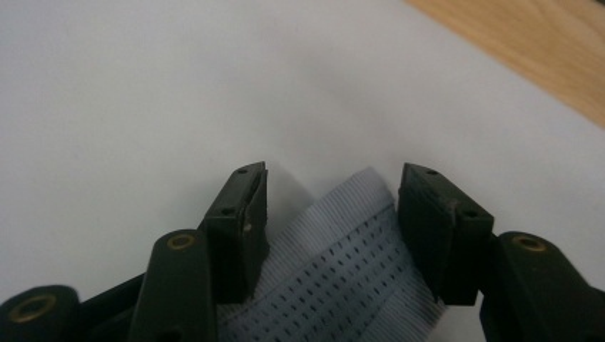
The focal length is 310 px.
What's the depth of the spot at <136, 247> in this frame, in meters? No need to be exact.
0.11 m

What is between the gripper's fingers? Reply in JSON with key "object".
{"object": "grey-blue fabric"}

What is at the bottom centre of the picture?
Grey-blue ribbed fabric with dark dots

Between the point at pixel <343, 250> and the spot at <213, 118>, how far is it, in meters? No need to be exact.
0.07 m

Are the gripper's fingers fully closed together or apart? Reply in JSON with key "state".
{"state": "apart"}

